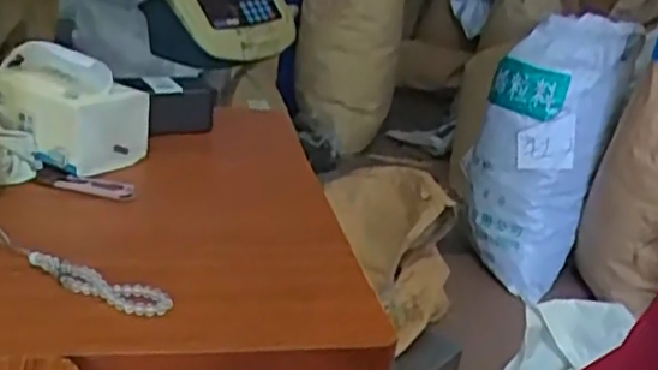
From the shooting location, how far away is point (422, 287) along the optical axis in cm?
134.8

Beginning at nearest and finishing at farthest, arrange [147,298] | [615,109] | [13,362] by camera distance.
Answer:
[13,362], [147,298], [615,109]

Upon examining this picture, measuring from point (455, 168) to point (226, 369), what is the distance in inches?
70.38

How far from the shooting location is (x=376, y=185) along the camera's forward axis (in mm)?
1380

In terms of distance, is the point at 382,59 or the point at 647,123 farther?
the point at 382,59

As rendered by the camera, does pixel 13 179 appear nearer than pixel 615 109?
Yes

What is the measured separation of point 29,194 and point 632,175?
1.241 metres

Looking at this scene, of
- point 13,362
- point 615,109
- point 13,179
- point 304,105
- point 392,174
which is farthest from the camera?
point 304,105

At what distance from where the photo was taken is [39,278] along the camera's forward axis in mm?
522

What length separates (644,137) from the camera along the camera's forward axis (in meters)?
1.505

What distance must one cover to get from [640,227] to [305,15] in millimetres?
1022

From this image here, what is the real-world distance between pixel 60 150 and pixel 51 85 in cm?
6.3

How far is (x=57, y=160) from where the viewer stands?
67.3cm

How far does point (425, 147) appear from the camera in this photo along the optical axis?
237.6cm

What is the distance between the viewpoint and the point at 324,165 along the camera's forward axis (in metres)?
2.151

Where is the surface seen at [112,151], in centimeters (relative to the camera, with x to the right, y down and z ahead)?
(-19.9, -3.0, 70.4)

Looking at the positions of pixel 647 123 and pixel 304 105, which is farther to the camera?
pixel 304 105

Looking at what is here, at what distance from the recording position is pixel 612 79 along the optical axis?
62.52 inches

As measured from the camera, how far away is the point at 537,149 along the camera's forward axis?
1614 mm

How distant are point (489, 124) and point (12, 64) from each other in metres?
1.112

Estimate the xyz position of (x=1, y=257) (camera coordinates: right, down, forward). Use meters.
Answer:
(-0.230, 0.051, 0.539)

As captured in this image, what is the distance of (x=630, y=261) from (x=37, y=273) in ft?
4.303

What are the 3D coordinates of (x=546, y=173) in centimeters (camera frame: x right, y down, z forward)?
(45.9, -2.4, 163.3)
